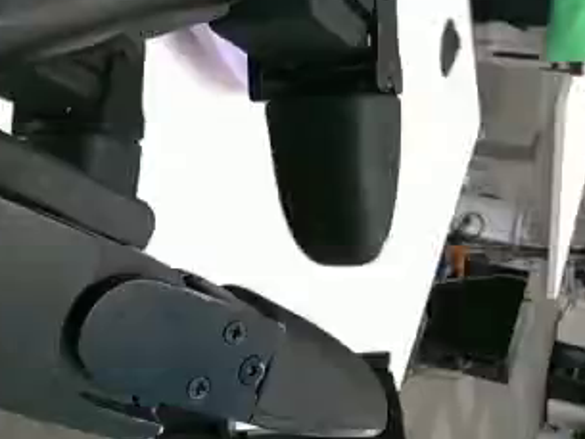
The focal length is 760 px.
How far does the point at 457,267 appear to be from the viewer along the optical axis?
2627 mm

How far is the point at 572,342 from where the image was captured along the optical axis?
15.735ft

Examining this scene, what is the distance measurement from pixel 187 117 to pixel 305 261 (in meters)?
0.174

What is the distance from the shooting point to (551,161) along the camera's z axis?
1.280 m

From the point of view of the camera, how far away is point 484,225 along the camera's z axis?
8.225 ft

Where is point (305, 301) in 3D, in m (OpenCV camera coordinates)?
(0.009, 0.054, 0.502)

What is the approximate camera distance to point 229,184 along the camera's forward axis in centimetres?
38.8

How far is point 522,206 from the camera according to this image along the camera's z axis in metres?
2.456

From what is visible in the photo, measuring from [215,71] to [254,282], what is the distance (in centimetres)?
12.8

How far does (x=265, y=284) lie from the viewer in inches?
17.55

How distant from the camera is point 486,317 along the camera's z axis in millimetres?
2527

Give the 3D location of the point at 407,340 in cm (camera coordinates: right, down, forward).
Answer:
(11.1, 11.7, 73.9)

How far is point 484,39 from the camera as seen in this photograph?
1036 mm

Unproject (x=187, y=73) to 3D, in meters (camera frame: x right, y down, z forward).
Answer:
(-0.048, -0.066, 0.340)

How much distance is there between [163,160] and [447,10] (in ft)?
1.472
